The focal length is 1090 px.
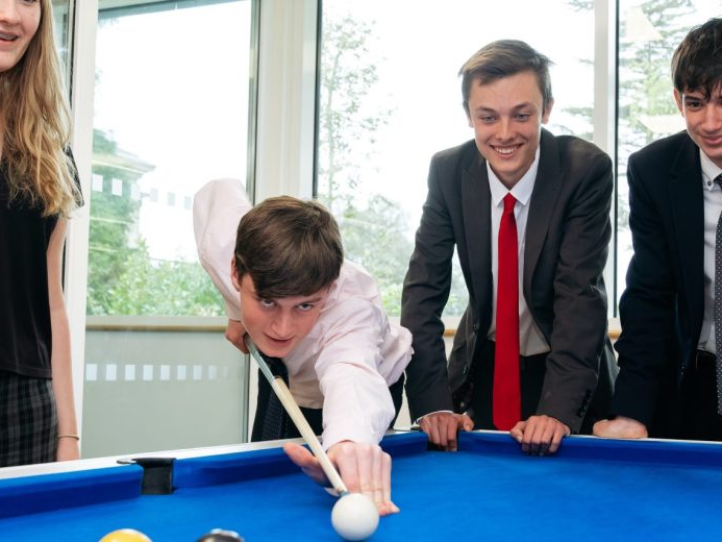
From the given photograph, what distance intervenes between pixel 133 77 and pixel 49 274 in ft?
7.51

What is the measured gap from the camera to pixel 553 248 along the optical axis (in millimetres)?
2881

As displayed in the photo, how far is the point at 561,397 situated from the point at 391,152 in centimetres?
299

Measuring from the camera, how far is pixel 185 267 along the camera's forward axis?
4.88 m

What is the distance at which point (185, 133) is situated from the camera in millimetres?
4876

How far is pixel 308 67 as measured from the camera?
569 cm

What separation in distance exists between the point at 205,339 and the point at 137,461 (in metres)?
3.41

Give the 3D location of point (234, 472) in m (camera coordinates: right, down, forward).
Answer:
(-0.21, 0.33, 1.81)

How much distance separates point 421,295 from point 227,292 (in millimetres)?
650

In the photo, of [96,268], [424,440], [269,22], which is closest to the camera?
[424,440]

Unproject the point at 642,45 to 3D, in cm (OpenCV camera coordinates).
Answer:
(128, -103, 491)

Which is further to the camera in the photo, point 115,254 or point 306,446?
point 115,254

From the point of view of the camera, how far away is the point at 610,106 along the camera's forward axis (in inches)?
193

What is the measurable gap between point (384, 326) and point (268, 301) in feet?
1.43

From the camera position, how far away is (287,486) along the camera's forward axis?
5.88 feet

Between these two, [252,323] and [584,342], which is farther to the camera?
[584,342]

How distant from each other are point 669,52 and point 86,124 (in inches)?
102

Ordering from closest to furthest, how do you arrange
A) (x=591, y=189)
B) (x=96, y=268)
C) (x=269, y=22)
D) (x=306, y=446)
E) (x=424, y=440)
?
(x=306, y=446) < (x=424, y=440) < (x=591, y=189) < (x=96, y=268) < (x=269, y=22)

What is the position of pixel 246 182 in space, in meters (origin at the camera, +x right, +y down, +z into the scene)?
(-0.58, -0.44, 5.49)

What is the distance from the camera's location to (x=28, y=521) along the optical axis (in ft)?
4.58

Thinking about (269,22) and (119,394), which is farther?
(269,22)

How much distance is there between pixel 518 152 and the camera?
2.90m

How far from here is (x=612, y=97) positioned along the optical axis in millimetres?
4927
